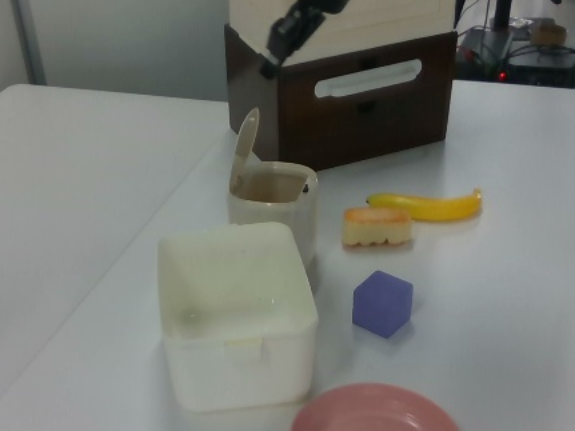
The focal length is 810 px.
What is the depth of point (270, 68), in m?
1.100
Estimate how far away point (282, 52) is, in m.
1.051
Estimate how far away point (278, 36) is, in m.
1.027
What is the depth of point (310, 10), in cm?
101.6
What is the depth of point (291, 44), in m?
1.067
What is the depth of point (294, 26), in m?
1.039
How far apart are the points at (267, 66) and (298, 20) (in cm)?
9.4
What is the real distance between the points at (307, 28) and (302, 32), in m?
0.010
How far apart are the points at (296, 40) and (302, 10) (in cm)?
5.1
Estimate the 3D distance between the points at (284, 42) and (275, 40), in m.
0.019
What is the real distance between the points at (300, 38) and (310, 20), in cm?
2.6
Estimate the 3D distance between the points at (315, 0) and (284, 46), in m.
0.066
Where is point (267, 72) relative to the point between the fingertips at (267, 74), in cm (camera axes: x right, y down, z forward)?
-0.1, 0.2, -1.6
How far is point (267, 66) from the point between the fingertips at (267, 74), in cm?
2.2
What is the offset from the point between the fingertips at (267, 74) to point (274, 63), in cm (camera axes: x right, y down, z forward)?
0.7, -0.7, -2.8
